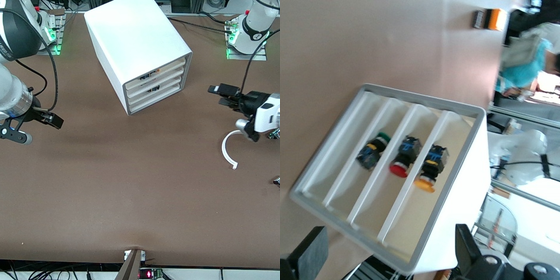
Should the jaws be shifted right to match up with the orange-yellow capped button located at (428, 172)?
Yes.
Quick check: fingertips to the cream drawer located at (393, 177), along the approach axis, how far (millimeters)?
270 mm.
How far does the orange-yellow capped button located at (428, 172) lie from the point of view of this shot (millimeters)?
388 mm.
